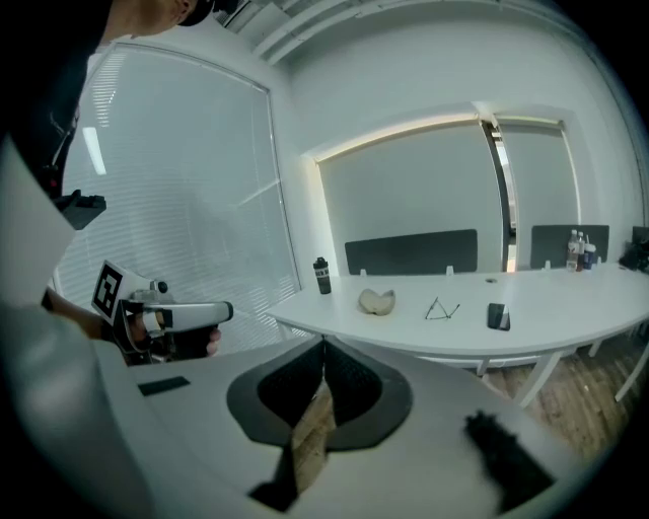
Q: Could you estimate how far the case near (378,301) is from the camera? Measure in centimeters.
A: The camera is 63.9 centimeters from the case near (378,301).
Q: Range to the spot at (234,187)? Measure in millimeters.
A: 727 millimeters or so.
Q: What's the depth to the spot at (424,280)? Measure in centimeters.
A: The depth is 76.2 centimeters.
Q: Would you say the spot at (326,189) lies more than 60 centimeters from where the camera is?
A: yep
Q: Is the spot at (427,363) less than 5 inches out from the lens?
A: yep
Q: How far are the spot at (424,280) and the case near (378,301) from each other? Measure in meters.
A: Just about 0.344 meters.
